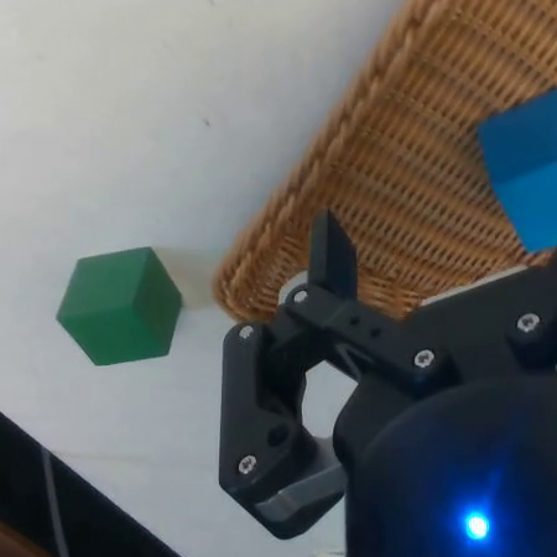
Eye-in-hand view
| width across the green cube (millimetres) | 78 |
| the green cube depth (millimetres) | 441 |
